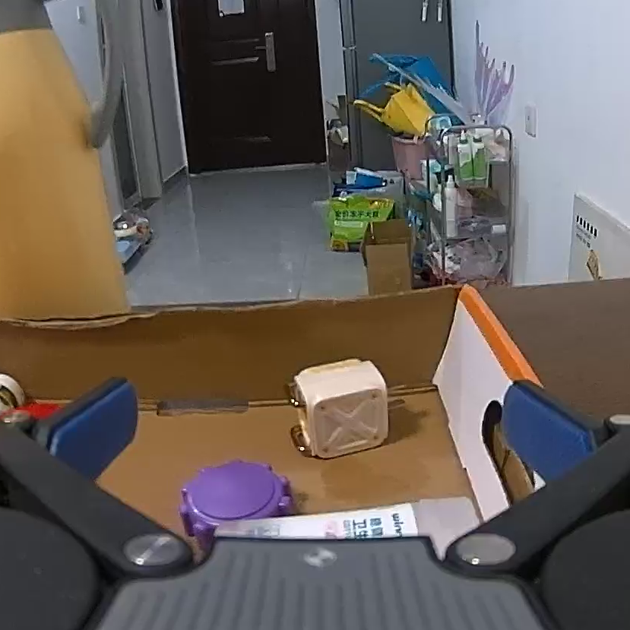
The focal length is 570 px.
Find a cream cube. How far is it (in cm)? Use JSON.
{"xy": [342, 417], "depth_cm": 28.5}
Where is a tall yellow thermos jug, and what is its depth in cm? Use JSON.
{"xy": [15, 157], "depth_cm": 33.5}
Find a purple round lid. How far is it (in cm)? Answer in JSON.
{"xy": [235, 497], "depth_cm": 24.3}
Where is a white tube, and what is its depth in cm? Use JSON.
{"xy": [359, 523], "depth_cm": 16.1}
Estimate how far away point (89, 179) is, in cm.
38.2
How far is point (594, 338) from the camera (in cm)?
38.5
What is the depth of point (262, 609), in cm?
4.7
